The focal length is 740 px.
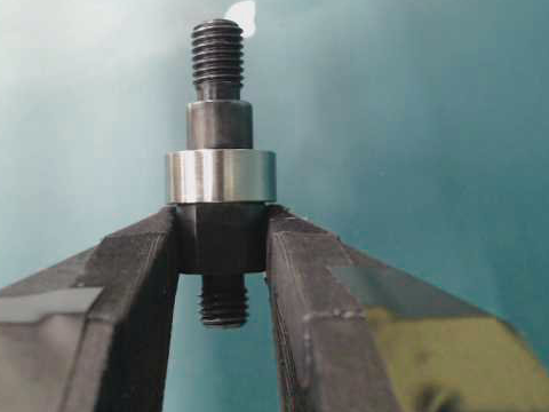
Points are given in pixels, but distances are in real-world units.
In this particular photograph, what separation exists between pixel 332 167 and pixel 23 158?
9.0 cm

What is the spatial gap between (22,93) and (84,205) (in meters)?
0.040

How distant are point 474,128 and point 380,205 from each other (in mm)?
33

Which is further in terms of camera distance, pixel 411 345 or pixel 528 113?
pixel 528 113

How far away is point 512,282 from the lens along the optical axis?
203 mm

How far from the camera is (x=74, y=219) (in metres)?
0.211

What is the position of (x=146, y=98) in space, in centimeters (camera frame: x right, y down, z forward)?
(-3.7, -3.1, 21.5)

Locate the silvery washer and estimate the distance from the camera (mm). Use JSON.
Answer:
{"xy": [221, 176], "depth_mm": 150}

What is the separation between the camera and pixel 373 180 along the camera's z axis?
208 mm

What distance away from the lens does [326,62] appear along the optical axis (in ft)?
0.694

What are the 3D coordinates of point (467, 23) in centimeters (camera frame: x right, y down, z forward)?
(5.3, -5.0, 20.9)

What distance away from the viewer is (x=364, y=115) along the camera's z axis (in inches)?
8.23

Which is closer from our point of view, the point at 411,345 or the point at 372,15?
the point at 411,345

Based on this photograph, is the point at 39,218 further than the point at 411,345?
Yes

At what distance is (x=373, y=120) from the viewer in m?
0.209

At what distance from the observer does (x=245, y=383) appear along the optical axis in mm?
205

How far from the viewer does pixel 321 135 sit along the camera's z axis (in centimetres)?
20.9

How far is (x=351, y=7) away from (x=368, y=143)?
39 mm
